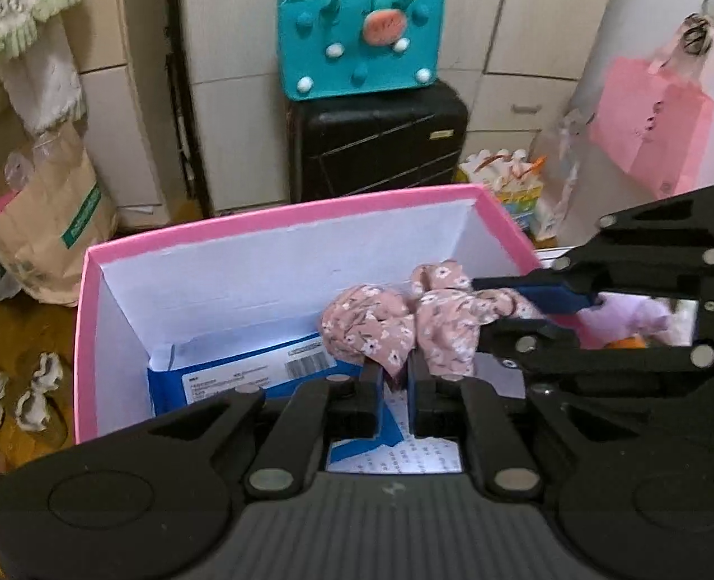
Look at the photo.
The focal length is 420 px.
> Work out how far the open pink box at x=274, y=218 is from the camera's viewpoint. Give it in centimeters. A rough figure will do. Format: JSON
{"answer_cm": 19}
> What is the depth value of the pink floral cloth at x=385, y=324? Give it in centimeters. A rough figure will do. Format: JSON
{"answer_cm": 15}
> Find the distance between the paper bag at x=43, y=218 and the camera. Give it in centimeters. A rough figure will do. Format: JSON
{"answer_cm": 68}
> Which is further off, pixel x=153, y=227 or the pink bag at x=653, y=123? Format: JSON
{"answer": "pixel x=153, y=227"}
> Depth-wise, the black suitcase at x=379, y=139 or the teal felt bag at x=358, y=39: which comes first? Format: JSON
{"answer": "teal felt bag"}
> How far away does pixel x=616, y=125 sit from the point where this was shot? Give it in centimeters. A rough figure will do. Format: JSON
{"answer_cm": 81}
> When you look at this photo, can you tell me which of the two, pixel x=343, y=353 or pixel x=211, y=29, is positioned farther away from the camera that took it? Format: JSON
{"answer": "pixel x=211, y=29"}
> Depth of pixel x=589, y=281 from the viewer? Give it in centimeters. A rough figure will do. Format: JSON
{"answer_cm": 14}
